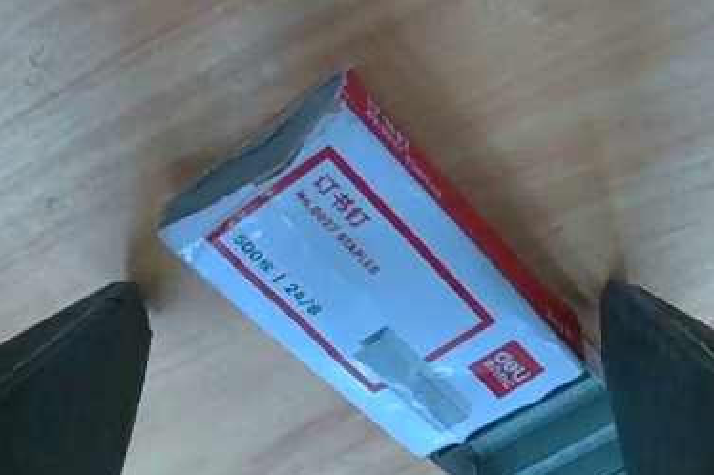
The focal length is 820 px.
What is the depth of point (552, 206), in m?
0.139
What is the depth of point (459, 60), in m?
0.125
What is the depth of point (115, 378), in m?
0.132
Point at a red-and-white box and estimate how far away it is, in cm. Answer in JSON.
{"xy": [327, 226], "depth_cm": 12.1}
